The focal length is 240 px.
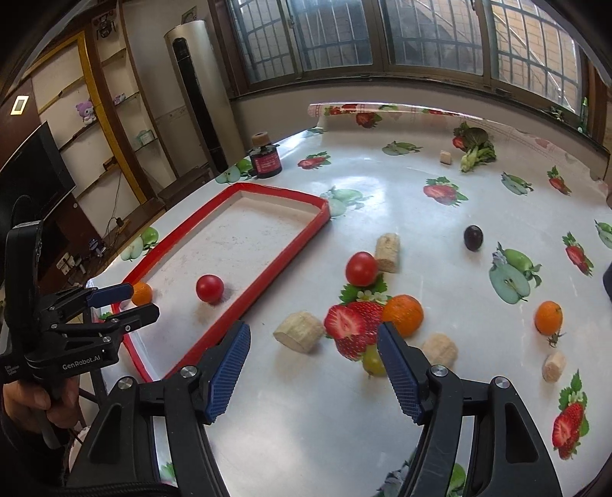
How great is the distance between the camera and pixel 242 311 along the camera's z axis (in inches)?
8.84

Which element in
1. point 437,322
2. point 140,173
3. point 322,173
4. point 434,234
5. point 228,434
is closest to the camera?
point 228,434

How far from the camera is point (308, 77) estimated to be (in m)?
1.33

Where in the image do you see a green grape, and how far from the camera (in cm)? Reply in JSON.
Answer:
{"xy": [373, 361], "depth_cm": 16.3}

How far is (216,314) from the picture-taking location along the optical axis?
24.0 cm

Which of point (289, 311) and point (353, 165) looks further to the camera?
point (353, 165)

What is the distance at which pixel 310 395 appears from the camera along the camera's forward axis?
0.17 metres

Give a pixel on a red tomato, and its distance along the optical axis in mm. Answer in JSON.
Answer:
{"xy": [209, 288], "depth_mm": 237}

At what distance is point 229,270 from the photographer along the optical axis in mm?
284

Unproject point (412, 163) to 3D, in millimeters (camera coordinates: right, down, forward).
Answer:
(196, -195, 398)

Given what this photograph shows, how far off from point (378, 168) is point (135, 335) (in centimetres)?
47.5

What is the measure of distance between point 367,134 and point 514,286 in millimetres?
499

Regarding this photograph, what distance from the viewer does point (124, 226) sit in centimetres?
145.5

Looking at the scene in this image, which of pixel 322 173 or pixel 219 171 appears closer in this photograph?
pixel 322 173

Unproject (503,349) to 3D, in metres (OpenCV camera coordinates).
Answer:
(0.176, 0.079, 0.153)

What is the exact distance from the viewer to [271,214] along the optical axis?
0.34 meters

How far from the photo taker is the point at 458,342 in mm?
172

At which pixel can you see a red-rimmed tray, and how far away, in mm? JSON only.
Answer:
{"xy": [267, 283], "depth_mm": 241}

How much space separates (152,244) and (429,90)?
134.7cm

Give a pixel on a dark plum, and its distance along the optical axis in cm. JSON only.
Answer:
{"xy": [473, 237], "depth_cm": 22.3}

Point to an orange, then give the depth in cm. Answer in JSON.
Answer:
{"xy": [142, 293], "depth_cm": 25.3}

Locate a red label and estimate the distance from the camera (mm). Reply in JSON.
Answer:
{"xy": [265, 159], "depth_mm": 422}

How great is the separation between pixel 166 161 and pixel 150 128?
0.35m
